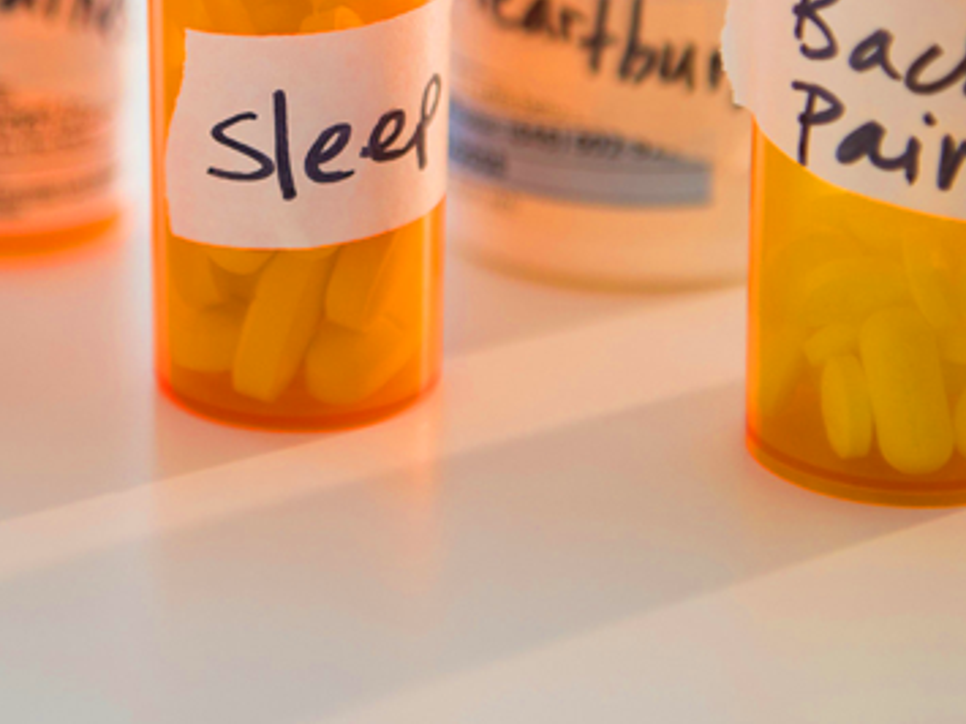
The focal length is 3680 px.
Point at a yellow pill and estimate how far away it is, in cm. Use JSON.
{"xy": [907, 390], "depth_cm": 37.9}
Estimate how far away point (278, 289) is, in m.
0.395
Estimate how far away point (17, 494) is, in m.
0.391
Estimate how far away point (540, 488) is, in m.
0.392
